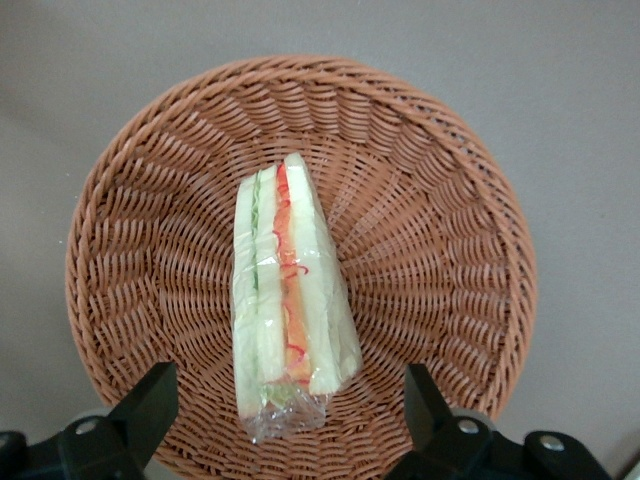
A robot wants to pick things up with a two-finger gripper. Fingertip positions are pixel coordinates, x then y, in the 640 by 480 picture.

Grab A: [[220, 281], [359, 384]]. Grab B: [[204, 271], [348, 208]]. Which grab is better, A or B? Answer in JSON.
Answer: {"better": "B", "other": "slips"}

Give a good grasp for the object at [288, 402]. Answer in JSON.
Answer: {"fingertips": [[207, 306], [359, 273]]}

